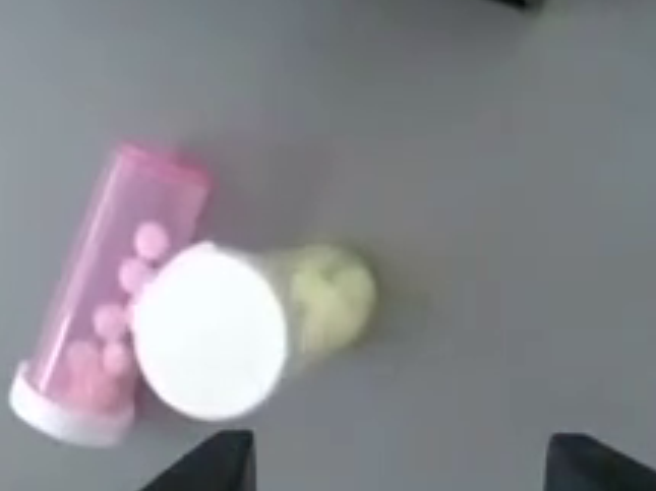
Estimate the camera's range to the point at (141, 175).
Somewhere near 21.0 centimetres.

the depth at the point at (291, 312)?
Roughly 15.1 centimetres from the viewpoint.

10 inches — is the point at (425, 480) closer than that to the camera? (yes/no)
yes

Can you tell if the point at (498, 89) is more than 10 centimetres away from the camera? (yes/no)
yes

